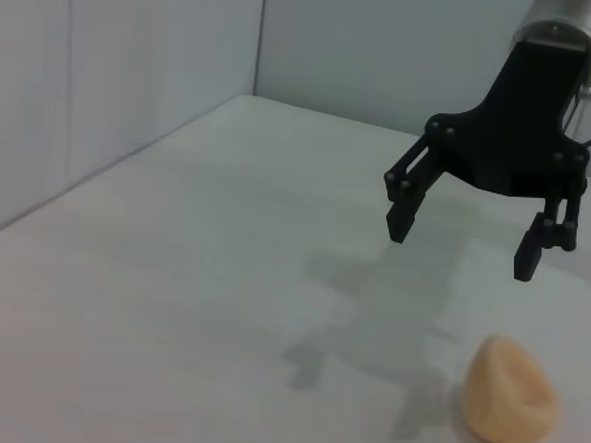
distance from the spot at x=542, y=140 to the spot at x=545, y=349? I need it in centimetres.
Roughly 18.6 cm.
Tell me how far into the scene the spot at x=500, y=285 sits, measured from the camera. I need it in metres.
About 0.634 m.
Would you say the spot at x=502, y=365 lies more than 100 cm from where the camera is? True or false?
False.
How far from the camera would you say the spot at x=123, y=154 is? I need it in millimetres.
That's 729 mm.
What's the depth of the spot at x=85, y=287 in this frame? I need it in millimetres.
The camera is 544 mm from the spot at x=85, y=287.
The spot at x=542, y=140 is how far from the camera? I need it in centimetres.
I'd estimate 44.0 cm.
